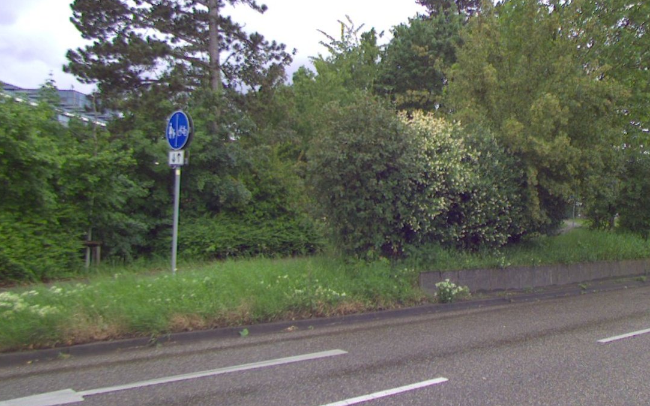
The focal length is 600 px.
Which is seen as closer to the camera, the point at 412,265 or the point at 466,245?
the point at 412,265

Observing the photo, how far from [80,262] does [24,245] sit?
5.16ft

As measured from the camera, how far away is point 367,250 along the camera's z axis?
11452mm

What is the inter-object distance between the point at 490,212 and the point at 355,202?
3462 mm

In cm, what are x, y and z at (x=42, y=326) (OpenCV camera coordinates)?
(-313, 134, 709)

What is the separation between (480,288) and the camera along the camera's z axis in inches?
468

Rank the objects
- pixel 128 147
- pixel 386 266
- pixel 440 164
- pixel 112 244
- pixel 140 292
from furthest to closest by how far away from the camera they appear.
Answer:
pixel 128 147 > pixel 112 244 > pixel 440 164 > pixel 386 266 > pixel 140 292

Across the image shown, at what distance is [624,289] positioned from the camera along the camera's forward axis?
44.2 ft

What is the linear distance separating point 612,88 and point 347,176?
21.8 ft

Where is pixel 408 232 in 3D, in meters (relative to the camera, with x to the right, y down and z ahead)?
(1.83, 0.63, 12.84)

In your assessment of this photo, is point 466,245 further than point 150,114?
No

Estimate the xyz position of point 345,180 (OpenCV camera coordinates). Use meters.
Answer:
(0.42, -0.41, 11.58)

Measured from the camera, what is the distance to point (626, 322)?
29.0 feet

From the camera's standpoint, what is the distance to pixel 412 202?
11.7 meters

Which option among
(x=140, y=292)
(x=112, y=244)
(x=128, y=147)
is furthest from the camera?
(x=128, y=147)

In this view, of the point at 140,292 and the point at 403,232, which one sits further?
the point at 403,232

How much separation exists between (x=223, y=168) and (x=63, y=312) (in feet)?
37.5

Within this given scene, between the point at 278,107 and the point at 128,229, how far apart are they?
404 inches

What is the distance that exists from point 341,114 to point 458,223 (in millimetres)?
3931

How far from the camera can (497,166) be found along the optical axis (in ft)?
41.7

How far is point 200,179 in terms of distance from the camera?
1806cm

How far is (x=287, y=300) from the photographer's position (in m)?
9.05

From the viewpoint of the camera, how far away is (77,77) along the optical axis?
71.6ft
